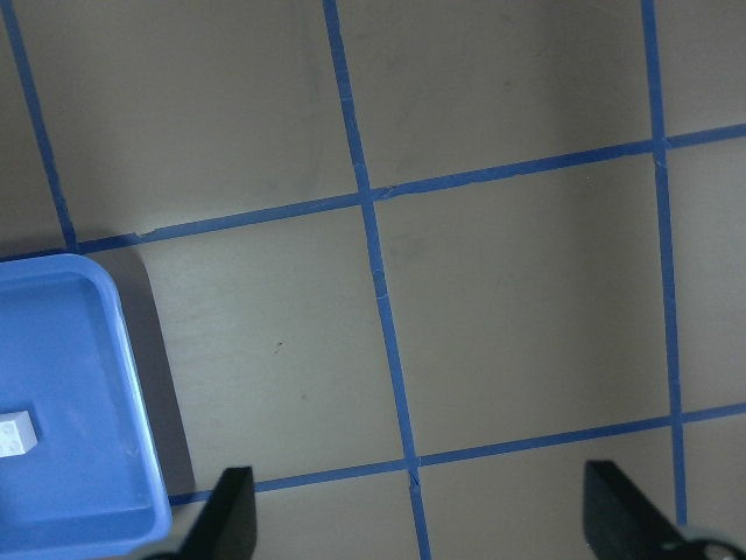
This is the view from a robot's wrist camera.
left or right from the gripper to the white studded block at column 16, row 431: left
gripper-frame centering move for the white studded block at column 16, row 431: 31.7 centimetres left, then 10.3 centimetres down
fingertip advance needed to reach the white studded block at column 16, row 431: 28.7 centimetres
